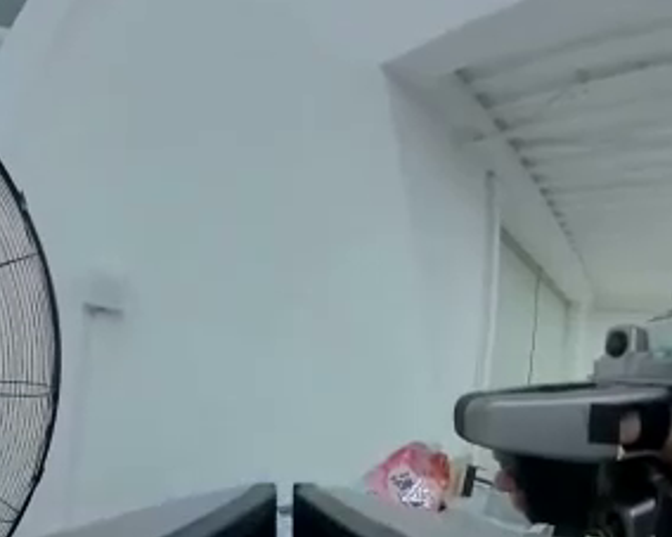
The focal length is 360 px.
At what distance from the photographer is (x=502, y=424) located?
0.158 meters

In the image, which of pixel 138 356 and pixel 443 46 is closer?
pixel 138 356

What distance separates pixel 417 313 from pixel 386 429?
491 mm

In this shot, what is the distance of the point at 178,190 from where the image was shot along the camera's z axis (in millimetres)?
790

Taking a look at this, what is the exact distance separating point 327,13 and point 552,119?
1.406 meters

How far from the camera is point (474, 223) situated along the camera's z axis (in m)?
1.996

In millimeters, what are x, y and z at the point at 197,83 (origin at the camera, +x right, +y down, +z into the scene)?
(-342, -488, 841)

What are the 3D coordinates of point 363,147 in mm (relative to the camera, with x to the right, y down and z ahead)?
(103, -440, 1298)

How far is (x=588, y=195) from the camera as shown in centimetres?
260.3

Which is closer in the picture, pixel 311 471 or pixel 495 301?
pixel 311 471

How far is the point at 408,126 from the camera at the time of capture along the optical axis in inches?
60.78

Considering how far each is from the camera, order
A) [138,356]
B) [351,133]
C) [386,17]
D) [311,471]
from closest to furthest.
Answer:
1. [138,356]
2. [311,471]
3. [351,133]
4. [386,17]

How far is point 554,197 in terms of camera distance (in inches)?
109.76

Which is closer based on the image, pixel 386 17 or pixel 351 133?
pixel 351 133

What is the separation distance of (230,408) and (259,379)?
110 mm

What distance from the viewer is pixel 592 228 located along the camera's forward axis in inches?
123.02

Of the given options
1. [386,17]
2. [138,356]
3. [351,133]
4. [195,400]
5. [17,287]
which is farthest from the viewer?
[386,17]

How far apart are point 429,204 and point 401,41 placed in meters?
0.706

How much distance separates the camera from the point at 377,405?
1.258 meters

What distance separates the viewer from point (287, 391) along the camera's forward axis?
0.968 metres

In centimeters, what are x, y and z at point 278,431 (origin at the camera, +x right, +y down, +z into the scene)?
(-15.6, 46.0, 92.9)

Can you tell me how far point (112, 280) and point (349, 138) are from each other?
0.912m

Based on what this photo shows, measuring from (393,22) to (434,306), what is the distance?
49.69 inches
